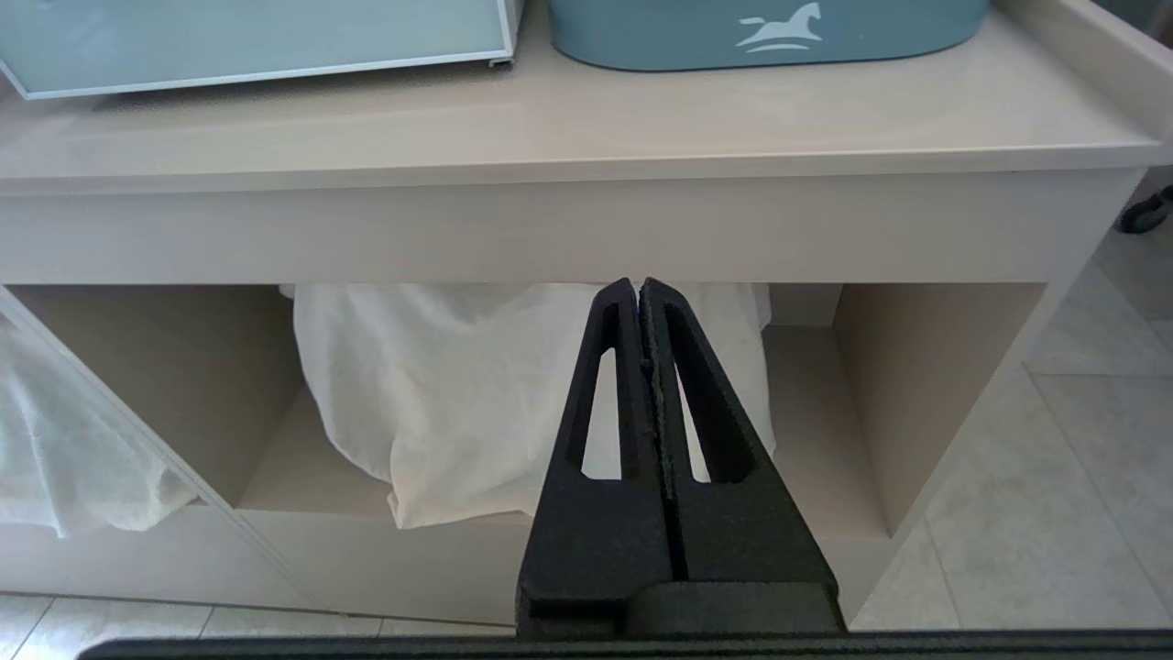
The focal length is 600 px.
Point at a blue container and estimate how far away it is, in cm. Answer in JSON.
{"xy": [641, 35], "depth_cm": 41.2}
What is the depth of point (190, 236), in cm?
42.4
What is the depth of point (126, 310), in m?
0.614
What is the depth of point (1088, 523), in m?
1.084
